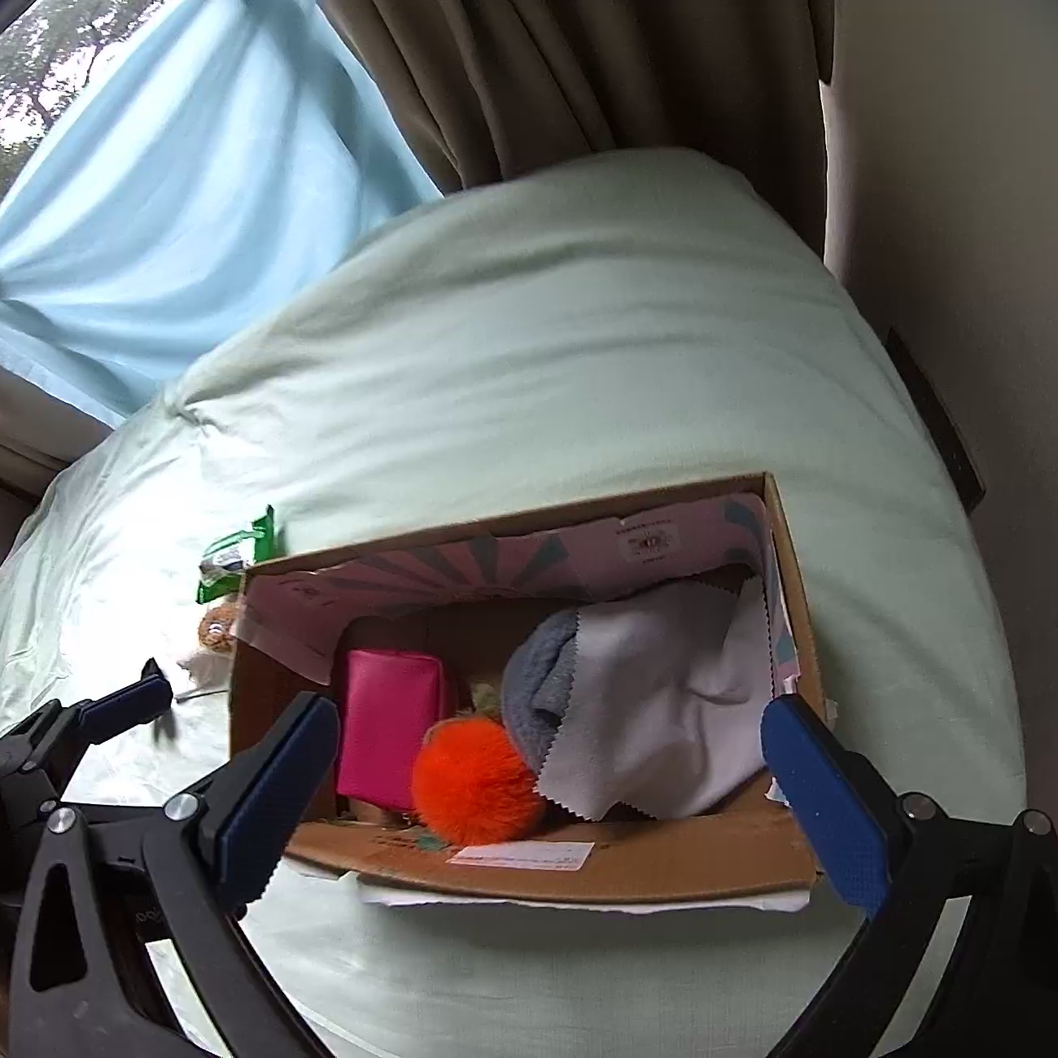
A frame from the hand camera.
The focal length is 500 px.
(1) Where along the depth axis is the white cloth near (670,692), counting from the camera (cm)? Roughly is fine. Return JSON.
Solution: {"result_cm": 22}
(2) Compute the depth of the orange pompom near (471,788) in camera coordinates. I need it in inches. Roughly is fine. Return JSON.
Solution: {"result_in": 8}
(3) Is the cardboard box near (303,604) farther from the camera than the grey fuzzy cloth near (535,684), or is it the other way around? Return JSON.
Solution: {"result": "cardboard box"}
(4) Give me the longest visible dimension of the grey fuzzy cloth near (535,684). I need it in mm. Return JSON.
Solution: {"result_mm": 67}
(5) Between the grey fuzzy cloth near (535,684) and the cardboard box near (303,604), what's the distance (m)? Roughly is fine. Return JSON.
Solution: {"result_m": 0.17}
